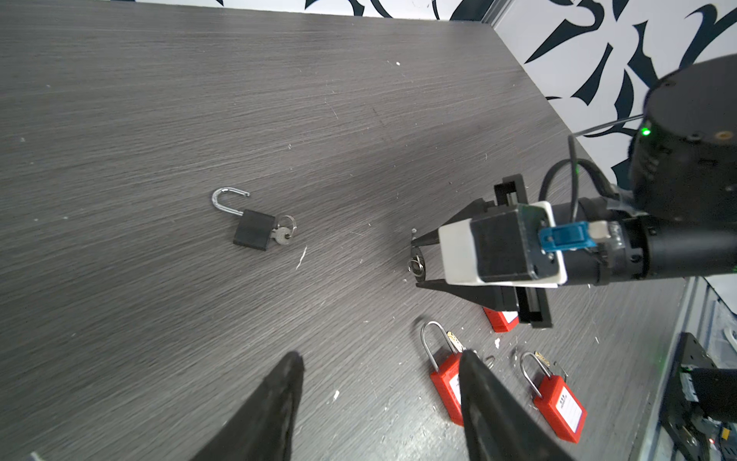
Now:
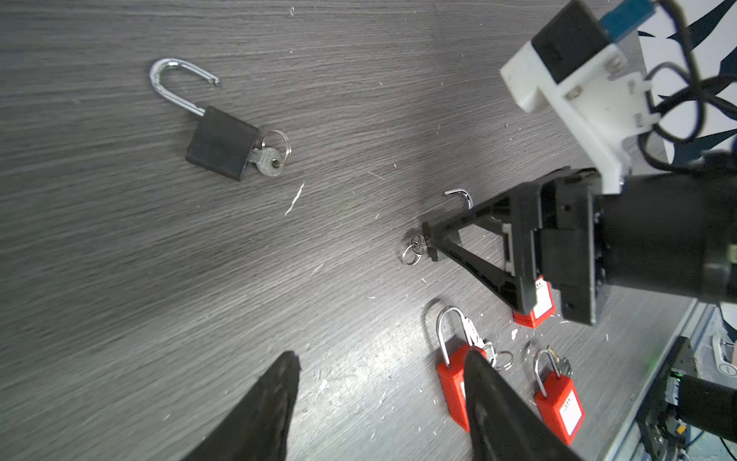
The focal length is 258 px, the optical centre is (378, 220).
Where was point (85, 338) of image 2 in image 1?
[175, 365]
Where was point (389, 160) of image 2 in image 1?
[365, 221]
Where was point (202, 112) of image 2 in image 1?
[241, 213]
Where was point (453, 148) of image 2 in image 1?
[411, 205]
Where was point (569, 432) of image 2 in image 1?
[573, 429]
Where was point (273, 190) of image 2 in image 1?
[287, 253]
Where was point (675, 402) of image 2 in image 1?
[695, 399]
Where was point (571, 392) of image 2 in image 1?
[564, 388]
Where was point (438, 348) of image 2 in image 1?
[428, 359]
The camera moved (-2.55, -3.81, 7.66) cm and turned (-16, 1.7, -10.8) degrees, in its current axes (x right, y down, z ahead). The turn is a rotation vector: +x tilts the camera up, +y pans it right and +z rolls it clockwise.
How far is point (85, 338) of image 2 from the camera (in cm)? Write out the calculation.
Same point in image 1: (175, 365)
Lens distortion: small, but non-square pixels can throw off triangulation
Depth ≈ 12.3 cm
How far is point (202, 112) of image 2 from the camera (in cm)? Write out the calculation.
Same point in image 1: (241, 213)
Lens distortion: small
Without the rotation = (241, 213) rotated by (16, -1.7, 10.8) degrees = (233, 109)
Shift in x = 233 - 202 = 31 px
Pixels from centre = 233 - 378 = -145 px
Depth = (focal length × move right - pixels from centre × move ahead) / shift = (258 × (-2.55) - (-145) × 7.66) / 31 = (-657.9 - (-1110.7)) / 31 = 452.8 / 31 = 14.6 cm
